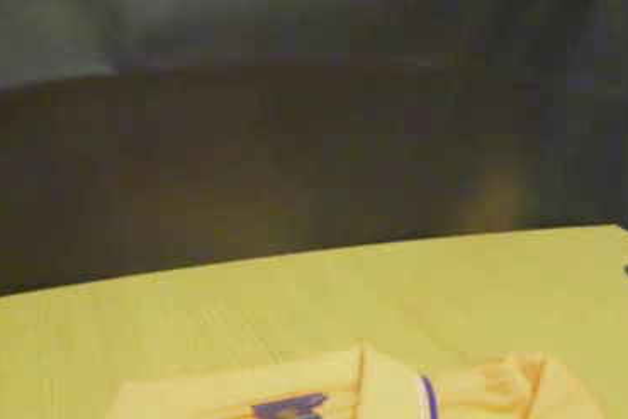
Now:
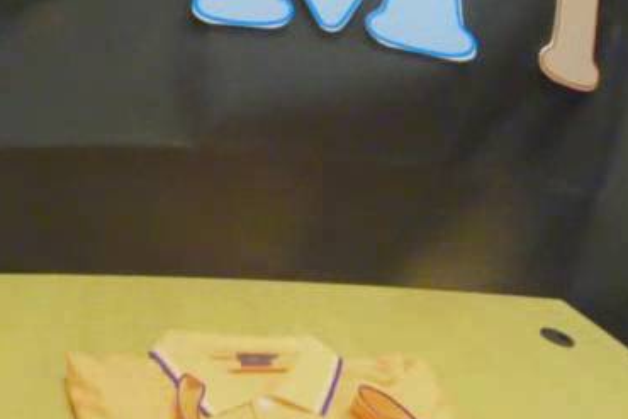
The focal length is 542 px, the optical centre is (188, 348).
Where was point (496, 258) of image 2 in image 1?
[535, 181]
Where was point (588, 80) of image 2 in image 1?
out of view
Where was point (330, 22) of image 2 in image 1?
out of view
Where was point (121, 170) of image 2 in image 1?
[8, 130]
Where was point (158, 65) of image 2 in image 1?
out of view
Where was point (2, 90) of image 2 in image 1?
out of view
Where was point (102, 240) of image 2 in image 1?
[2, 241]
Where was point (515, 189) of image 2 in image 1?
[552, 96]
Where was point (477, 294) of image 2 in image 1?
[534, 238]
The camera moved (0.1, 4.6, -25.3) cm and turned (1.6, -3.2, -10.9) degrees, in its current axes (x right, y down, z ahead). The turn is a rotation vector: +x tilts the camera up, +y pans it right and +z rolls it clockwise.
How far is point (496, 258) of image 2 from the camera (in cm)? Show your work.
Match in image 1: (535, 181)
Lens distortion: too large to triangulate
Estimated depth ~ 76.0 cm
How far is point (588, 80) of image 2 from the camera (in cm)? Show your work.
Match in image 1: out of view, so can't triangulate
Estimated depth ~ 59.4 cm
